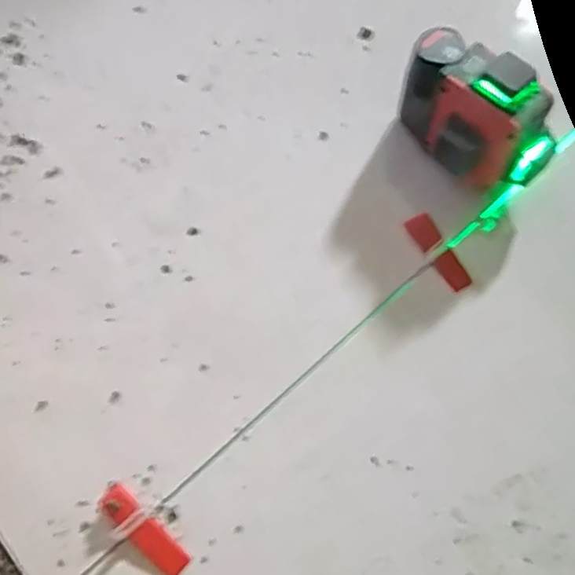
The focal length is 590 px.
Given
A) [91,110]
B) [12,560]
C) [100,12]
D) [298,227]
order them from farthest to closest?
[100,12]
[91,110]
[298,227]
[12,560]

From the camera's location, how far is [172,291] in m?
0.550

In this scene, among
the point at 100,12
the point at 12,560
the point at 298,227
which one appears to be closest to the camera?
the point at 12,560

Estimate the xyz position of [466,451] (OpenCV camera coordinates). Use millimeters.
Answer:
(149, 136, 488)

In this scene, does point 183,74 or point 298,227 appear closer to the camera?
point 298,227

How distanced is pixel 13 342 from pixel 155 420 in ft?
0.504

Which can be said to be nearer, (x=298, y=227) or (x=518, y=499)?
(x=518, y=499)

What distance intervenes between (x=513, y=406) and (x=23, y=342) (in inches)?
17.17

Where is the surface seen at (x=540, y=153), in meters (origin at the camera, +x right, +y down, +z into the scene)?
(0.228, -0.121, 0.530)

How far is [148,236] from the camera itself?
57.3 cm

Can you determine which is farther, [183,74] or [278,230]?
[183,74]

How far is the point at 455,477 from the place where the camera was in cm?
47.8

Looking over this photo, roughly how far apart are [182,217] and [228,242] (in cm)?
5.4

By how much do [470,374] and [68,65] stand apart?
547 millimetres

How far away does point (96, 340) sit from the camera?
20.92 inches

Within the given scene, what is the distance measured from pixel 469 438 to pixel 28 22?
2.170 feet

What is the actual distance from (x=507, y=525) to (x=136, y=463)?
30.1 centimetres

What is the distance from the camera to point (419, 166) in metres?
0.594

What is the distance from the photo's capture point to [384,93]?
25.24 inches

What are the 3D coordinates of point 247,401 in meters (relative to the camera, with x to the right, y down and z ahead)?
(-0.035, 0.099, 0.506)

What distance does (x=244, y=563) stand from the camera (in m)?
0.456

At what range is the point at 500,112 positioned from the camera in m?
0.506

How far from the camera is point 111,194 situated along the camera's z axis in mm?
594
